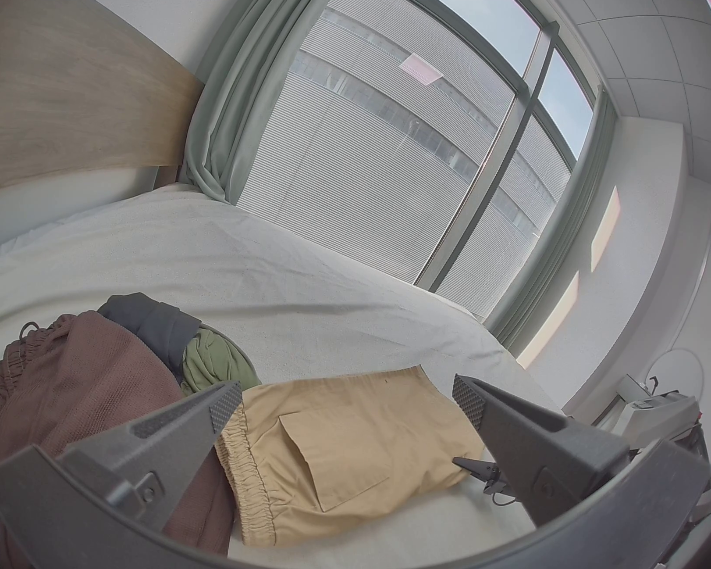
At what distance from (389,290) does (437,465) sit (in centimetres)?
81.1

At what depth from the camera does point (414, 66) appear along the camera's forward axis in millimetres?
931

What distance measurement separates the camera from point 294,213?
1178 mm

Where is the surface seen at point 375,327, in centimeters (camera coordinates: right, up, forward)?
(6.0, -12.5, 66.5)

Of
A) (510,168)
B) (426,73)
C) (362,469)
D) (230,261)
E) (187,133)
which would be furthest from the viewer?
(510,168)

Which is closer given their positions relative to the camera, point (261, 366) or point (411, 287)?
point (261, 366)

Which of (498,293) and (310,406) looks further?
(498,293)

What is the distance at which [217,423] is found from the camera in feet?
0.225

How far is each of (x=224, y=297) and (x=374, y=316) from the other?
1.481ft

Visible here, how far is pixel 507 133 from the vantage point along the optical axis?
3.847ft

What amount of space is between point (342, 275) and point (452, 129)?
1156 millimetres

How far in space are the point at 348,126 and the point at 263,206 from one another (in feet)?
2.044

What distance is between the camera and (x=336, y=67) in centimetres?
86.2

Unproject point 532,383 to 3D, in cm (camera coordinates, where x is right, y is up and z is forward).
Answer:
(88.5, -50.5, 92.5)

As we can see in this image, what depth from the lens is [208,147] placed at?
74.6 centimetres

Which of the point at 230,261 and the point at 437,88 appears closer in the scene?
the point at 230,261

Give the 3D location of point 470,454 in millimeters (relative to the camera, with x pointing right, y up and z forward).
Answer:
(205, -303, 327)

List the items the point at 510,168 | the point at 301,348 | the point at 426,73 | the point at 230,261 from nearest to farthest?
the point at 301,348 < the point at 230,261 < the point at 426,73 < the point at 510,168

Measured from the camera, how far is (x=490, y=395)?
0.075 m

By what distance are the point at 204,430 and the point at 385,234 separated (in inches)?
54.88

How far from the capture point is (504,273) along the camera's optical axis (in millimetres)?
1656

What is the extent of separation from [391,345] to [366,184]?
93.9 cm

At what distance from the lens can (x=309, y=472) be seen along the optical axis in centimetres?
19.6
